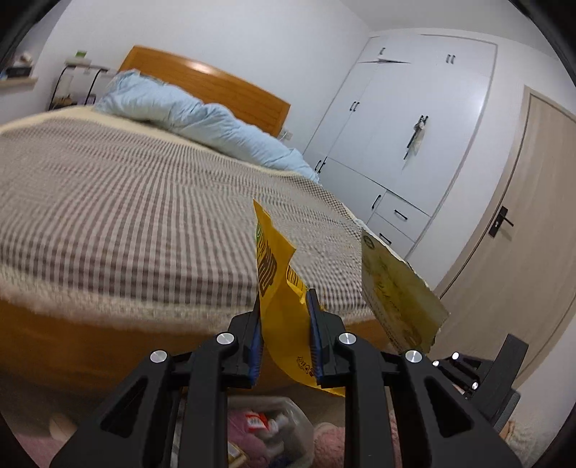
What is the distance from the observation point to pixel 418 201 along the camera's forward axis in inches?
50.55

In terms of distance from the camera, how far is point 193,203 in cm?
36.3

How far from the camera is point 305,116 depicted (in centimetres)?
218.4

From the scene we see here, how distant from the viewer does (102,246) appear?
0.575 ft

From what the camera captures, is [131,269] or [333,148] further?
[333,148]

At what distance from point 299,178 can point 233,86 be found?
1352 millimetres

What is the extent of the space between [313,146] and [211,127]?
1630 millimetres

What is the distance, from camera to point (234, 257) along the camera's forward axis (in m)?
0.289

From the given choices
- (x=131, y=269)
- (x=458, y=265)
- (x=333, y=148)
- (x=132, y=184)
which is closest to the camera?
(x=131, y=269)

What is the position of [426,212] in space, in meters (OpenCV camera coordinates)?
(0.922, -0.196, 1.224)

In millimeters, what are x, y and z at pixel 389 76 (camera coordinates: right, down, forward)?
(1014, -1603, 1523)

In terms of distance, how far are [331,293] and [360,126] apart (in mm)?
1939

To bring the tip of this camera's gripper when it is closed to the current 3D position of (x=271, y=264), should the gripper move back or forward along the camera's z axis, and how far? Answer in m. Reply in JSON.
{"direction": "back", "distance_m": 0.038}

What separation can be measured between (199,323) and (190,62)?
2.155 metres

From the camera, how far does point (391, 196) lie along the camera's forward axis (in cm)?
146.5

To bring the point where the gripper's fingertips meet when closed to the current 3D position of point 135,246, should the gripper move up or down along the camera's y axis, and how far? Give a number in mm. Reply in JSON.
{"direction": "up", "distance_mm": 31}

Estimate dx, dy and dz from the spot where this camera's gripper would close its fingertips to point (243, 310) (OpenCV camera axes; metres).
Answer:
(-0.050, 0.048, 0.128)

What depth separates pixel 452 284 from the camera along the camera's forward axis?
1.022 m

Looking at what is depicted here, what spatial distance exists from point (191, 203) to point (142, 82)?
49.62 inches

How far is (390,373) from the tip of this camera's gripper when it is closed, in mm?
80

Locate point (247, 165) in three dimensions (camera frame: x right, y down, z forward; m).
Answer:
(-0.179, -0.364, 1.003)

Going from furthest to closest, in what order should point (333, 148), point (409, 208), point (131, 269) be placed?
point (333, 148) → point (409, 208) → point (131, 269)

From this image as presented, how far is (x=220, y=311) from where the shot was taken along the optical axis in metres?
0.243

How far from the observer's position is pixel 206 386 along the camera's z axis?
0.050 meters

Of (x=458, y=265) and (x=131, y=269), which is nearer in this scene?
(x=131, y=269)

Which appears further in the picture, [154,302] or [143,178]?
[143,178]

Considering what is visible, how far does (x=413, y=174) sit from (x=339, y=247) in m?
1.159
